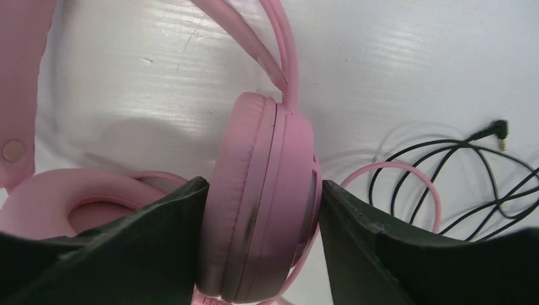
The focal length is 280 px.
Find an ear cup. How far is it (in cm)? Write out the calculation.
Position in the image: (236, 181)
Endpoints: (209, 189), (256, 200)
Apparent size = √((256 - 209)² + (200 - 189)²) = 48 px
True size ≈ 1.9 cm
Depth = focal length × true size / apparent size = 280 × 1.9 / 48 = 11.1 cm
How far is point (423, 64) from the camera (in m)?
0.182
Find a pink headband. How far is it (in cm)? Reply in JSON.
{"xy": [25, 14], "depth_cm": 14.5}
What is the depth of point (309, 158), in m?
0.116
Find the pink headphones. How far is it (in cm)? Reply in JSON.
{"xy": [259, 225], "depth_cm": 10.3}
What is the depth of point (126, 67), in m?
0.170
